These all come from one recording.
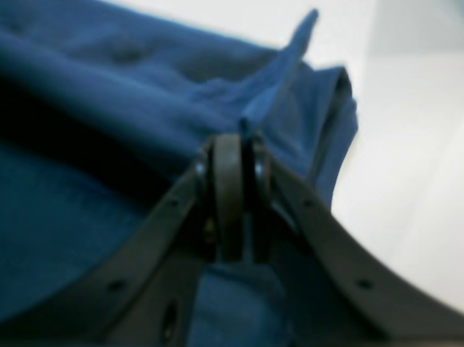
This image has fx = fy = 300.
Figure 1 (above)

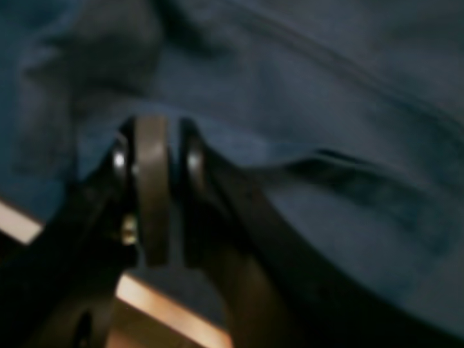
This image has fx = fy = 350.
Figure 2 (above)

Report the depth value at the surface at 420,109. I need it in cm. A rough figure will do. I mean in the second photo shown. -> Approximately 15 centimeters.
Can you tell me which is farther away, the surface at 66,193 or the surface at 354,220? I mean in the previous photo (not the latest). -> It would be the surface at 354,220.
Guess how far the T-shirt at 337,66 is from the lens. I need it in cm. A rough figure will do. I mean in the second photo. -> About 13 centimeters.
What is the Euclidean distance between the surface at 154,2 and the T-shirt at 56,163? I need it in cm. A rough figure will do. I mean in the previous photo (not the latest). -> Somewhere around 14 centimeters.
